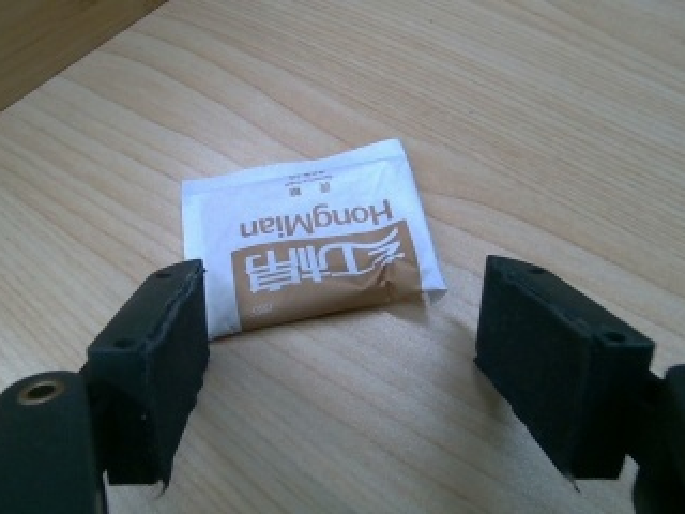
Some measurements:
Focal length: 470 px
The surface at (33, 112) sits 140 millimetres from the camera.
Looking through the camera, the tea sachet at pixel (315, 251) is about 113 millimetres away.
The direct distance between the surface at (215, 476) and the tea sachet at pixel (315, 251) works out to 54 millimetres.
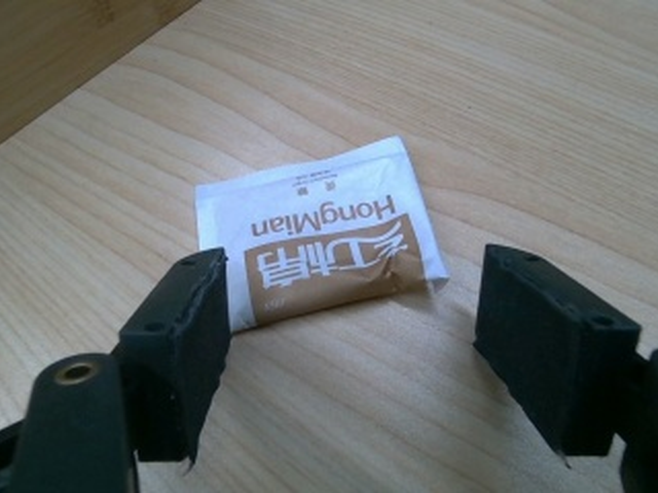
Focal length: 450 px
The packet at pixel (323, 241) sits 115 millimetres from the camera.
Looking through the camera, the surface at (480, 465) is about 93 millimetres away.
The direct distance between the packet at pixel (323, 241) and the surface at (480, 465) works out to 61 millimetres.
